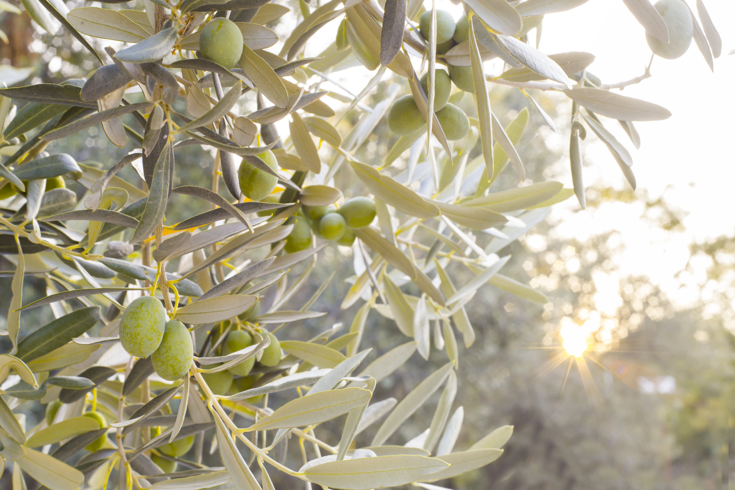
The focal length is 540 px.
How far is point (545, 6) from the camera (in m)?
0.211
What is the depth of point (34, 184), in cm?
25.4
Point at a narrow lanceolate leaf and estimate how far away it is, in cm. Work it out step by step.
Position in the image: (314, 408)
Edges: (246, 429), (370, 392)
Apparent size = √((370 − 246)² + (429 − 392)²) = 129 px
Actual size ≈ 5.0 cm
Distance from the camera = focal length × actual size ÷ apparent size = 540 × 5.0 ÷ 129 = 20.9 cm
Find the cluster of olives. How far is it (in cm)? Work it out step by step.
Position in the image: (442, 84)
Edges: (414, 132), (451, 16)
Apparent size = √((451 − 414)² + (132 − 16)²) = 122 px
Actual size ≈ 5.9 cm
Distance from the camera = focal length × actual size ÷ apparent size = 540 × 5.9 ÷ 122 = 26.1 cm
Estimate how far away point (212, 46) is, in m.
0.182
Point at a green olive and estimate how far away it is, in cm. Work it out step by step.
Position in the image: (173, 352)
Edges: (167, 380), (179, 322)
Apparent size = √((179 − 167)² + (380 − 322)²) = 59 px
Actual size ≈ 2.2 cm
Distance from the camera = focal length × actual size ÷ apparent size = 540 × 2.2 ÷ 59 = 20.1 cm
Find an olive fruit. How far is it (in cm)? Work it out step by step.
Position in the image: (142, 326)
Edges: (135, 356), (150, 296)
Apparent size = √((150 − 135)² + (356 − 296)²) = 62 px
Actual size ≈ 2.3 cm
Distance from the camera = focal length × actual size ÷ apparent size = 540 × 2.3 ÷ 62 = 20.0 cm
